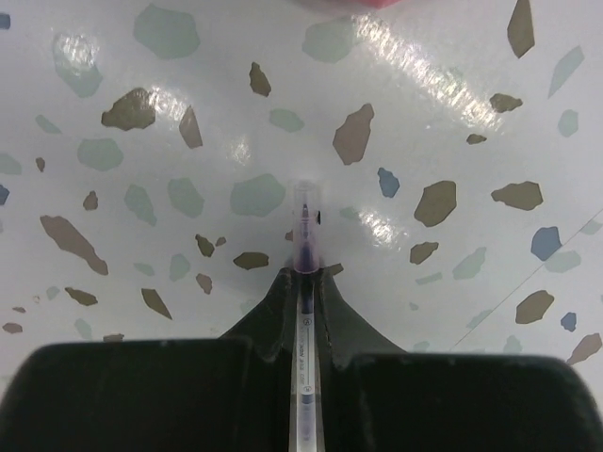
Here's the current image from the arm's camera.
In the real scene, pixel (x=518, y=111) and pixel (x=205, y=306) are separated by 14.0 centimetres, point to point.
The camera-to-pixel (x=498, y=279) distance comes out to 15.4 centimetres.
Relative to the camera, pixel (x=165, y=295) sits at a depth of 15.6 centimetres.
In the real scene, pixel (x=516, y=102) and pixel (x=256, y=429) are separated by 12.4 centimetres, point to point.
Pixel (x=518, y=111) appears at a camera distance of 12.2 centimetres.
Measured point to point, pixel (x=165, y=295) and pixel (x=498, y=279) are 14.0 centimetres apart.
